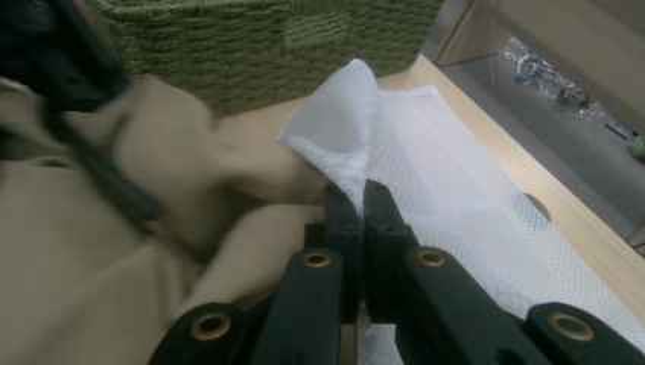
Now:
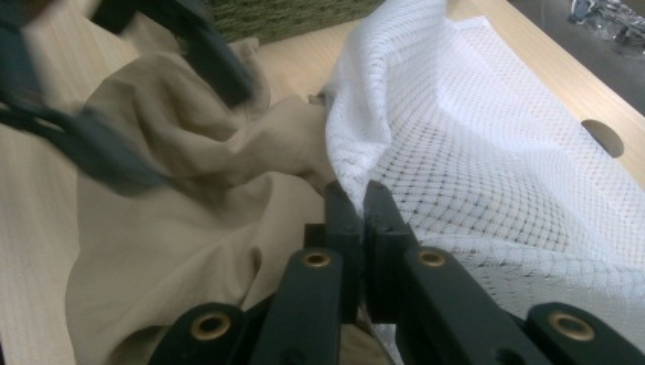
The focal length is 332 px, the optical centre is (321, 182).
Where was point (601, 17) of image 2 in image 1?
[543, 79]
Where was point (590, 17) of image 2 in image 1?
[534, 79]
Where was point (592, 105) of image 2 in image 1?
[522, 178]
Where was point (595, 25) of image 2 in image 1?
[538, 85]
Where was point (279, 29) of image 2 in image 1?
[232, 106]
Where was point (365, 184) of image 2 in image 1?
moved
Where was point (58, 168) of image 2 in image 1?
out of view
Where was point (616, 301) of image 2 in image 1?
out of view
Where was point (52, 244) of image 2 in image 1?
out of view
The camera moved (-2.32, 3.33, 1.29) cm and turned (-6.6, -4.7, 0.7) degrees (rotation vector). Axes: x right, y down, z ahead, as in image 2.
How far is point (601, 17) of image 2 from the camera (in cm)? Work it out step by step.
Match in image 1: (543, 79)
Lens distortion: small
Corrected for the turn = (543, 79) rotated by (6.6, 4.7, -0.7) degrees = (595, 24)
Parallax in y = 24 − 17 = 7 px, too small to triangulate
Depth by eye ≈ 177.6 cm
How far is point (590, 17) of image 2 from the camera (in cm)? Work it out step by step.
Match in image 1: (534, 79)
Lens distortion: small
Corrected for the turn = (534, 79) rotated by (6.6, 4.7, -0.7) degrees = (584, 24)
Parallax in y = 24 − 17 = 7 px, too small to triangulate
Depth by eye ≈ 180.5 cm
